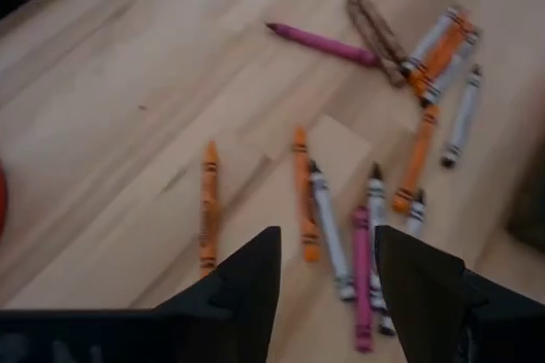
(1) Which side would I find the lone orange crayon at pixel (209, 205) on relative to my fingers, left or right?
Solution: left
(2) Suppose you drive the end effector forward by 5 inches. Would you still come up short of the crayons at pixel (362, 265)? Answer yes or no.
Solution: no
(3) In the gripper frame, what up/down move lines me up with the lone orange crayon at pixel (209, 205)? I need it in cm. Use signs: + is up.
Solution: -3
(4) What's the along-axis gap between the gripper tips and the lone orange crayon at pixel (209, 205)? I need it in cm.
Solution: 10
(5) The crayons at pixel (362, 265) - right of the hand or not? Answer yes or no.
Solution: yes
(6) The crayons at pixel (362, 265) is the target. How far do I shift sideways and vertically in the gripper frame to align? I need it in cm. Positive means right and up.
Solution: (3, -6)
